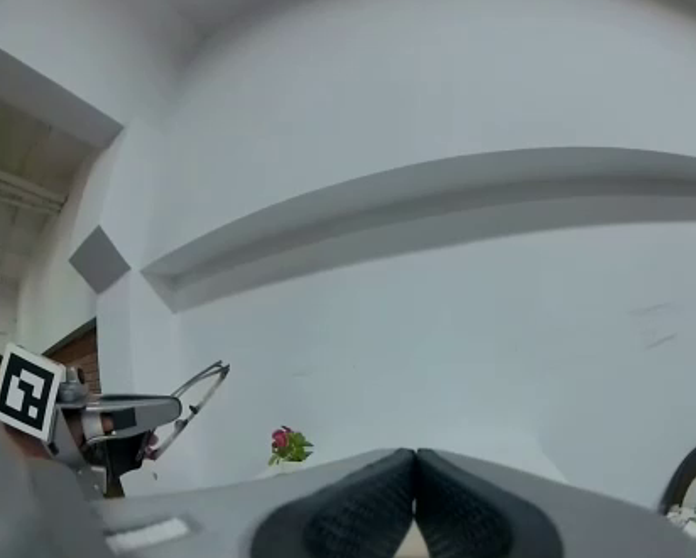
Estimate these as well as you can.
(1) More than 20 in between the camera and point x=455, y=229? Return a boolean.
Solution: true
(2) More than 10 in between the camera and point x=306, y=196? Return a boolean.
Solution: true
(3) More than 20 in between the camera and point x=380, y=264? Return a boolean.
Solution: true
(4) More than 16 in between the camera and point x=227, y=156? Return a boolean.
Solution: true
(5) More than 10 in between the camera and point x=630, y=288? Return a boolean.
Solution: true
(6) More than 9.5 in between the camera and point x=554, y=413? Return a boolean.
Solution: true
